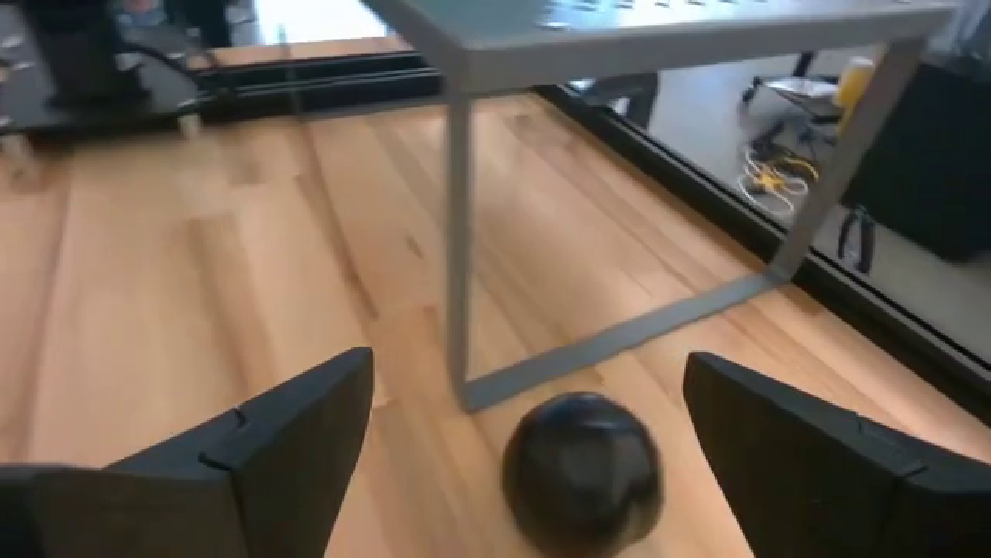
The grey stand at (459, 233) is the target. How far do I shift sideways and vertically to align in metres? -> left: 0.021 meters, up: 0.013 meters
Estimate how far from the lens the black ball at (584, 456) is. [metres] -> 0.162 meters
Up or down in the image to point at the black ball at (584, 456)? -> down
Which way to the black ball at (584, 456) from the tool tip, left or right? -> right
remaining fingertip advance to the grey stand at (459, 233) in metres? -> 0.062 meters
